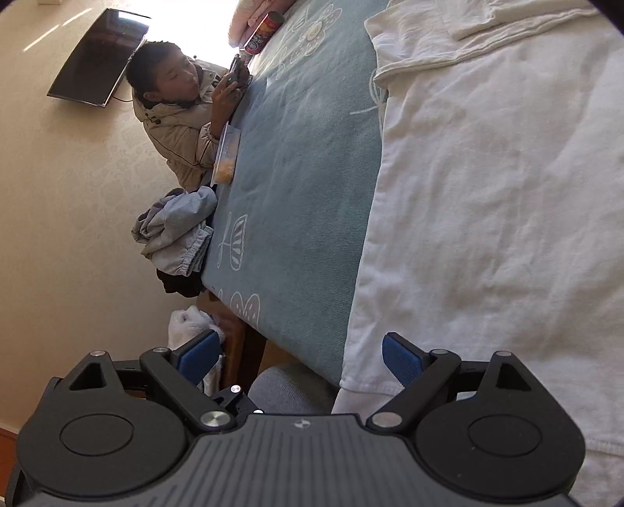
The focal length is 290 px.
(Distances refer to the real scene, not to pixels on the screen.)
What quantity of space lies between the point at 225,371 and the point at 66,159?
1548 mm

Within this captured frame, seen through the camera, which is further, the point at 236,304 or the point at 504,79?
the point at 236,304

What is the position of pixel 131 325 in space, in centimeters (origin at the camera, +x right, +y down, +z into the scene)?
(-98.1, 32.6, 143.9)

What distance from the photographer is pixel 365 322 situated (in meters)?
0.216

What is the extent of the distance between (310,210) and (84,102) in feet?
5.402

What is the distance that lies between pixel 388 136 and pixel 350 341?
174mm

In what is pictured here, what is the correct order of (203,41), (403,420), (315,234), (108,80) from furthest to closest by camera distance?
(203,41), (108,80), (315,234), (403,420)

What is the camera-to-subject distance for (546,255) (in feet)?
0.363

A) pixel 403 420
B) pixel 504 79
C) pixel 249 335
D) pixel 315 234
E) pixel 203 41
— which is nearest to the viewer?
pixel 403 420

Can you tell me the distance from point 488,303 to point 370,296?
0.094 m

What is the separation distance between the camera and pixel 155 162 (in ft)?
4.708

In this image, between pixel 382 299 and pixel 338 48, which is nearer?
pixel 382 299

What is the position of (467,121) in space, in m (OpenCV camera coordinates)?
(0.114, -0.101, 0.159)

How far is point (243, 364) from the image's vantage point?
0.554 metres

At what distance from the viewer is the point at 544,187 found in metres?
0.113

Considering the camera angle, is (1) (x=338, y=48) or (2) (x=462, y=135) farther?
(1) (x=338, y=48)

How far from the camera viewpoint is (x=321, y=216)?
0.303 m

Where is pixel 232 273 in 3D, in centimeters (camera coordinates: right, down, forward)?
(-12.9, 0.9, 52.7)

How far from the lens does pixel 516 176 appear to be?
0.128 m

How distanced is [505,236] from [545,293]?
41mm

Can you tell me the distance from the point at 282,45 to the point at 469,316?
784mm

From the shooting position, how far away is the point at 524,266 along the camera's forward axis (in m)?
0.121

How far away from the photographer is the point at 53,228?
3.808 ft
